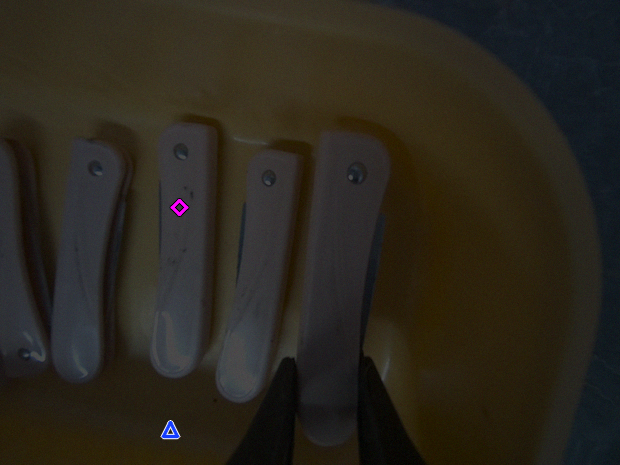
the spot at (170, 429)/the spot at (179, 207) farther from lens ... The spot at (170, 429).
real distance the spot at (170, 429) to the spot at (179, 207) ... 4 inches.
